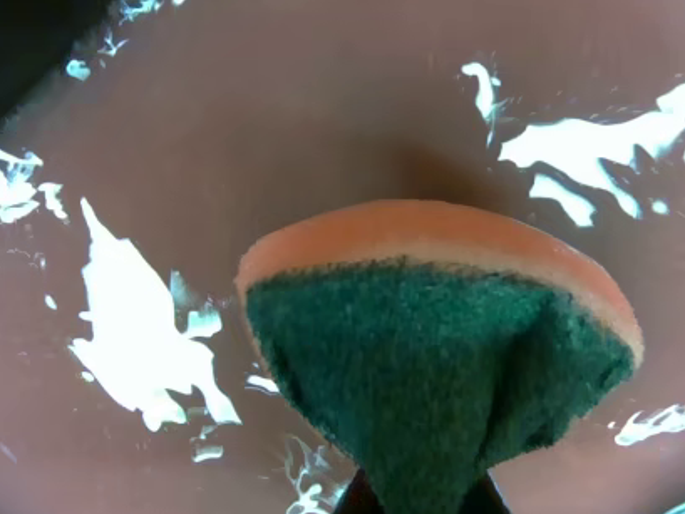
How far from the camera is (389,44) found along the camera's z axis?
4.15 inches

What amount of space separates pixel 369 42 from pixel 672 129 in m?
0.06

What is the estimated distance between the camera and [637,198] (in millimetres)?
108

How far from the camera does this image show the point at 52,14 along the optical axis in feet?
0.33

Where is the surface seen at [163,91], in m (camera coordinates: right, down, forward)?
(-0.034, -0.032, 0.112)

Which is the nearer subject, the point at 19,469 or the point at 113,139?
the point at 113,139

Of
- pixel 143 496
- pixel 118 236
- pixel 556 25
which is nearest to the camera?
pixel 556 25

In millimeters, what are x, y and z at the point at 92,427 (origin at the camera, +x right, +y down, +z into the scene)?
(-59, 41, 138)

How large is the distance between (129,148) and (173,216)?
16mm

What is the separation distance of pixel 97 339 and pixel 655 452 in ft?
0.45

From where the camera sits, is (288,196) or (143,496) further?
(143,496)

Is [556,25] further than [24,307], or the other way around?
[24,307]

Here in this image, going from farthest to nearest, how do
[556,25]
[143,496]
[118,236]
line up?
[143,496] > [118,236] > [556,25]

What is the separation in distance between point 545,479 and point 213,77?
0.394 ft

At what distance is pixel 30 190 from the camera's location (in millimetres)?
121

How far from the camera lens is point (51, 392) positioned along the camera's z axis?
13.5 centimetres

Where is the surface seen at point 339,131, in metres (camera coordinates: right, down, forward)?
(0.000, -0.025, 0.111)

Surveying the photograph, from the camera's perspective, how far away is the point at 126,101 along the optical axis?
11.4 cm

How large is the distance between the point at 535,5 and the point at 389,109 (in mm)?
34

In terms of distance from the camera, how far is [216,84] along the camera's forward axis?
0.364 feet

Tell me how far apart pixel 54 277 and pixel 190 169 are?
3.9 centimetres

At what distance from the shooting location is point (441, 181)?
0.11 meters

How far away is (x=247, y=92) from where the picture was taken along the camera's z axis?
111 millimetres
